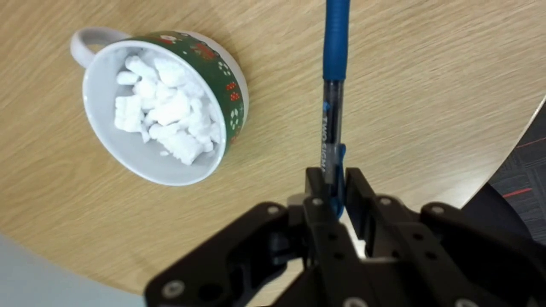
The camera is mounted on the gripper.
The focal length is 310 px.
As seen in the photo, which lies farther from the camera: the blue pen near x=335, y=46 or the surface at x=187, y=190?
The surface at x=187, y=190
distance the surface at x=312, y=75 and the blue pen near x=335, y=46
Approximately 151 millimeters
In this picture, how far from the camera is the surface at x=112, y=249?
Approximately 515 millimeters
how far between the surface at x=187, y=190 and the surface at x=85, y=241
Approximately 263 millimeters
